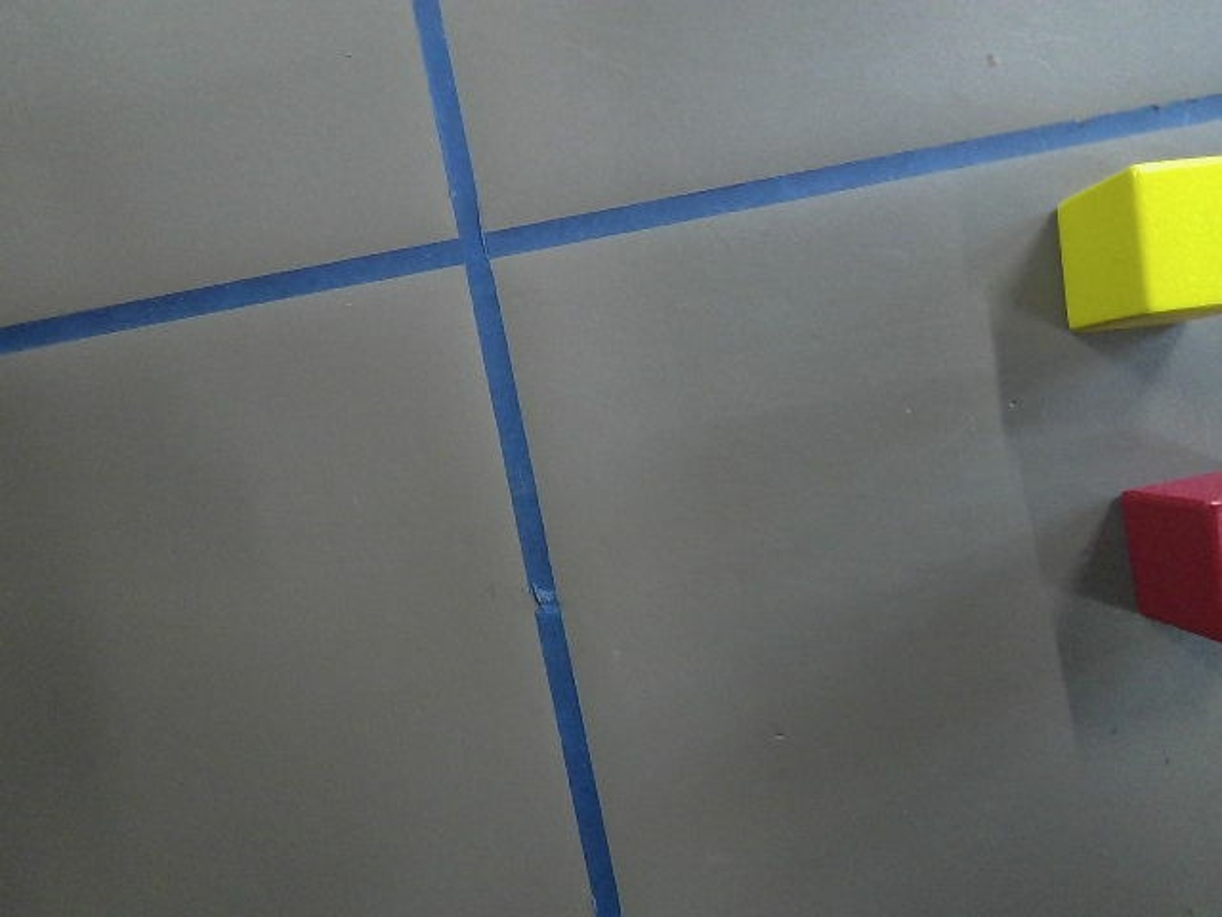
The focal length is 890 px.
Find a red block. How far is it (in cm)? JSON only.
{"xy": [1173, 520], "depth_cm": 31.2}
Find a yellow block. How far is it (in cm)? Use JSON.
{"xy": [1142, 230], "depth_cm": 29.0}
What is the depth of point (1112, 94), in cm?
33.8
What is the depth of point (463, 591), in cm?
33.5
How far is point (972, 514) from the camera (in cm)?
33.9
